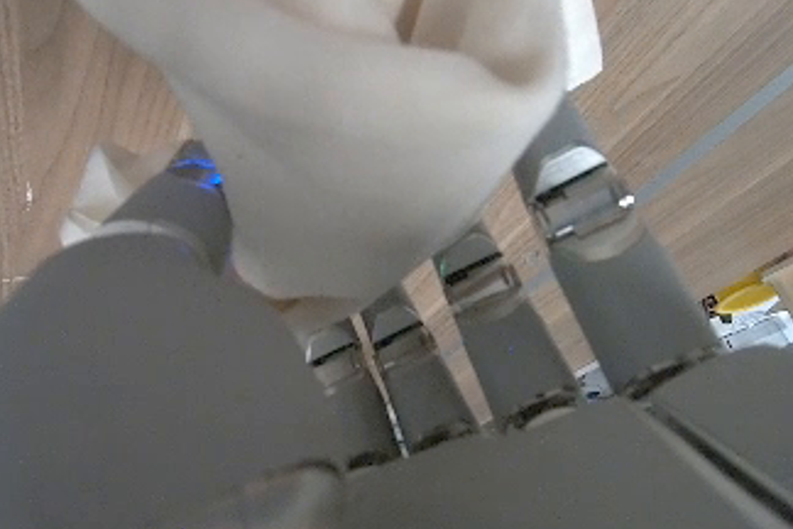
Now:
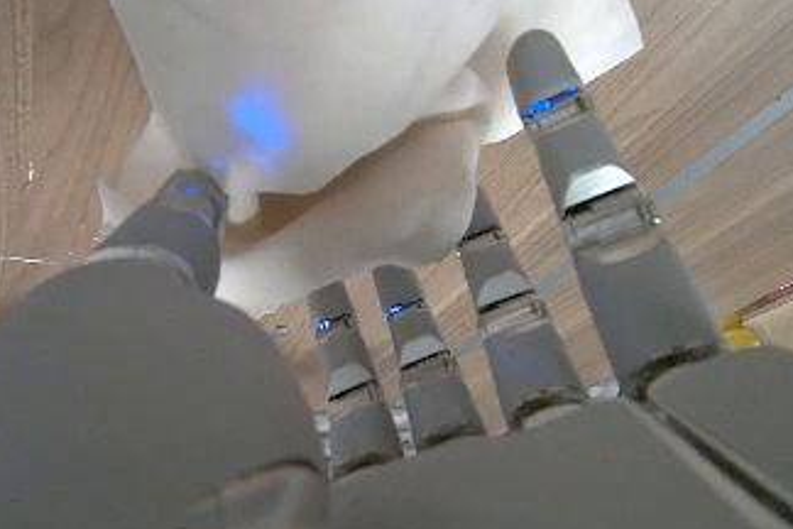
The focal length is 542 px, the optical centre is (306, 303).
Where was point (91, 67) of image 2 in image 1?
[83, 82]
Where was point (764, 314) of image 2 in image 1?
[783, 269]
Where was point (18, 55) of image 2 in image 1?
[6, 76]
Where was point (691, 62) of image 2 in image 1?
[713, 25]
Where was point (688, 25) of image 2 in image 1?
out of view
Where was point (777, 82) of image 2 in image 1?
out of view
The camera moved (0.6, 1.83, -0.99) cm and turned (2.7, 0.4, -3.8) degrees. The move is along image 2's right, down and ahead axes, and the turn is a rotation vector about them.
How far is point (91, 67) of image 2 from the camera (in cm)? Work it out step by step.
Same point in image 1: (83, 82)
Lens distortion: small, but non-square pixels can throw off triangulation
Depth by eye ≈ 28.3 cm
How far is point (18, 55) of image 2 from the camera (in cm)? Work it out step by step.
Same point in image 1: (6, 76)
Lens distortion: small, but non-square pixels can throw off triangulation
Depth by eye ≈ 27.3 cm
